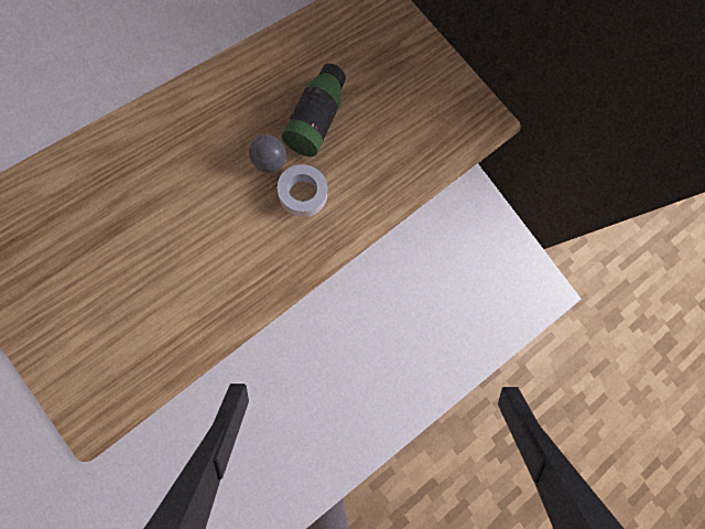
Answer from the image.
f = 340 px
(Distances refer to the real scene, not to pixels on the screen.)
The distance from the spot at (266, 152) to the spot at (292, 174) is 36 mm.
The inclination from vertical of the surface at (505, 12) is 0 deg.
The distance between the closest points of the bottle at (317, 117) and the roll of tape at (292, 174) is 17 mm.
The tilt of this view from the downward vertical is 13 deg.
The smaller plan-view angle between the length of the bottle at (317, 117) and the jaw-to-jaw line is 69 deg.
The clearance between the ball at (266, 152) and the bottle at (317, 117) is 6 mm.
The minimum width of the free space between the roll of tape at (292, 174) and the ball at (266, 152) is 7 mm.
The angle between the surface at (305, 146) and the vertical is 0 deg.
